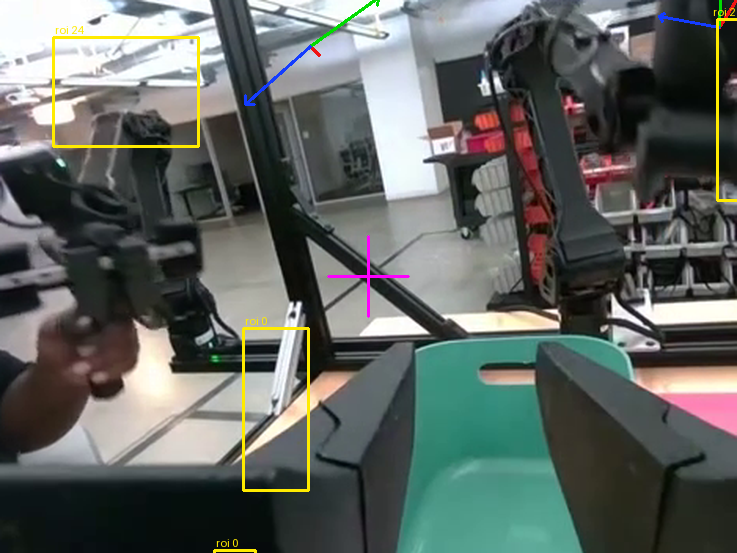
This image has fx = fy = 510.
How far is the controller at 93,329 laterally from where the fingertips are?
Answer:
271 millimeters left
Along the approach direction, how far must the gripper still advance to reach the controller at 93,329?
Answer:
256 millimeters
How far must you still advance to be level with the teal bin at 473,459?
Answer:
278 millimeters
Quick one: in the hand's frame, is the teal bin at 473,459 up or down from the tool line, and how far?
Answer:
266 millimeters down
